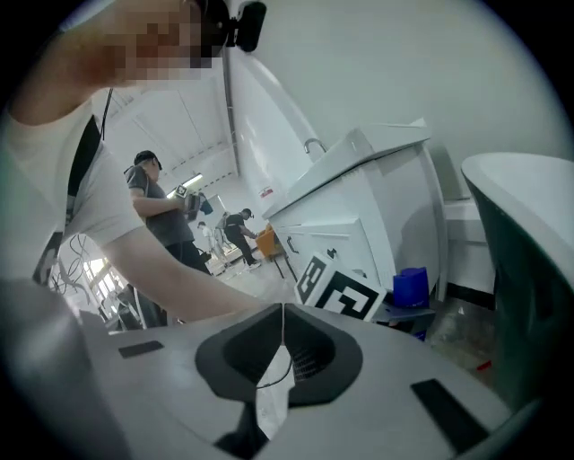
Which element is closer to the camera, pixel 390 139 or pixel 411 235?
pixel 390 139

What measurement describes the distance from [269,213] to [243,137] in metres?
2.204

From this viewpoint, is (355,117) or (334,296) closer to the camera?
(334,296)

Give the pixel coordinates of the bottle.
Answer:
[411,288]

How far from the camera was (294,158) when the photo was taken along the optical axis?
3.885ft

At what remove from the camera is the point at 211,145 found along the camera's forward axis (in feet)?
8.962

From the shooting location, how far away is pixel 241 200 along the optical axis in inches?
167.52

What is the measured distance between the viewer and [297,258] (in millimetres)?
952

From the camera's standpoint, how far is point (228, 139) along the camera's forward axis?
2667 mm

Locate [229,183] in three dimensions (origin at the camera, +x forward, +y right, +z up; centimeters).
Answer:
(419.3, -184.6, 171.2)

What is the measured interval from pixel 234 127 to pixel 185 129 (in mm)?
985

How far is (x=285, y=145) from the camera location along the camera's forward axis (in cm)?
117.9

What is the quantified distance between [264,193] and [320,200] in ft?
5.914

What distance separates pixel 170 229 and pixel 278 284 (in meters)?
1.349

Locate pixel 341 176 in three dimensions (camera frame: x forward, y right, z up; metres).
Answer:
(0.233, 0.107, 0.110)

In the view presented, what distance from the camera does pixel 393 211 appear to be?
0.707 ft

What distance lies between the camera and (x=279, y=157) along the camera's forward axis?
144.1 cm
